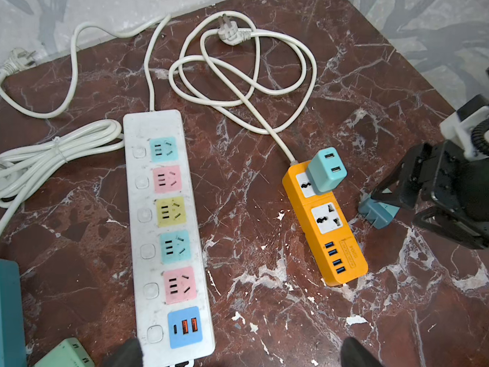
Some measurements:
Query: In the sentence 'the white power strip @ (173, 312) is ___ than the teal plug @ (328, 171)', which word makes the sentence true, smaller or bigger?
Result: bigger
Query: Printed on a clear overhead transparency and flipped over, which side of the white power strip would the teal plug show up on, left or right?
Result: left
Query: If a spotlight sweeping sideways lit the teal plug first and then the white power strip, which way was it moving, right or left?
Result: left
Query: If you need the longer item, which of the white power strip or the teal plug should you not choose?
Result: the teal plug
